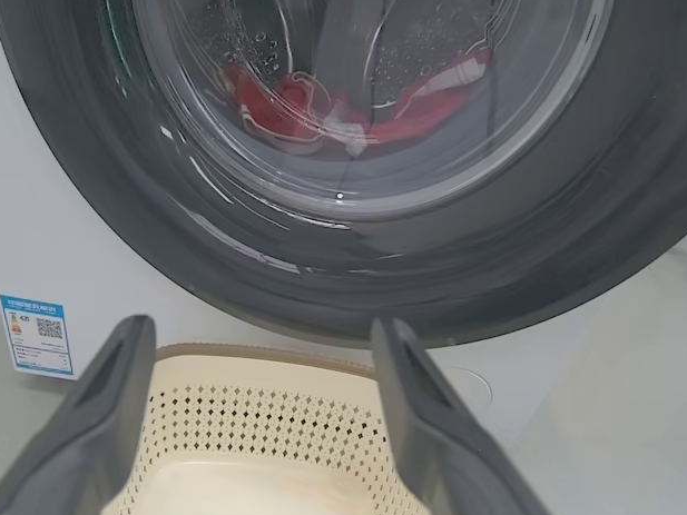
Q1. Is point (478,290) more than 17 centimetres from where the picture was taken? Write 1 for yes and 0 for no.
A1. 1

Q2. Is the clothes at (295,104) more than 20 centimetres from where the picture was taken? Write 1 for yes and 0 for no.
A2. 1

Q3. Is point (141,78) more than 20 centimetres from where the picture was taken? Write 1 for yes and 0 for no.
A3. 1

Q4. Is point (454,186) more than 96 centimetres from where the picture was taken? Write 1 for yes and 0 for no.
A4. 0

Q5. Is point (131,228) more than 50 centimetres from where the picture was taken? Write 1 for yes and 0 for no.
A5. 0

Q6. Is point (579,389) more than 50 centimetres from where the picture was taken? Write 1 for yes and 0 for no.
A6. 1

